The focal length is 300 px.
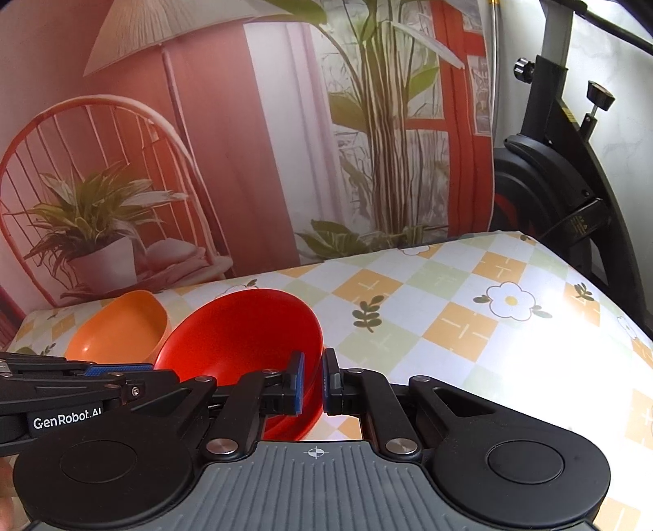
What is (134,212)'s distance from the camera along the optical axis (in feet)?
1.331

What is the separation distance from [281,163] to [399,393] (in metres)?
0.409

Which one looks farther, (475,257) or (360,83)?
(360,83)

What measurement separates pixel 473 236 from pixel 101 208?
1.821 ft

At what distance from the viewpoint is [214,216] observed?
1.504 ft

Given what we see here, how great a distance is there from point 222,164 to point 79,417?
0.397 metres

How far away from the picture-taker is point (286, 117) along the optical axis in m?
0.385

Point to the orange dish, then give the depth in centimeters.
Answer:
[123,327], 34.4 centimeters

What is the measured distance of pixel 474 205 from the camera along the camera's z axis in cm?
51.0

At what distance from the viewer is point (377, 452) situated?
5.6 cm

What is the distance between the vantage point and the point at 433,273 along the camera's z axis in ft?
1.077

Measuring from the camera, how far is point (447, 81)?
37.6 cm

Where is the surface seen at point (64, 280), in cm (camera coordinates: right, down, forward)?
(-47.9, -0.9, 44.2)

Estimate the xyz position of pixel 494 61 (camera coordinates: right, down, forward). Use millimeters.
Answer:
(535, -662, 598)

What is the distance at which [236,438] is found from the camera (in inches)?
2.31

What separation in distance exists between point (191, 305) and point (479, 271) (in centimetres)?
35.4

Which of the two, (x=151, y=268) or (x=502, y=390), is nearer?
(x=502, y=390)

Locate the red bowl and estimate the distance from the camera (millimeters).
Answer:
(241, 331), 201 millimeters
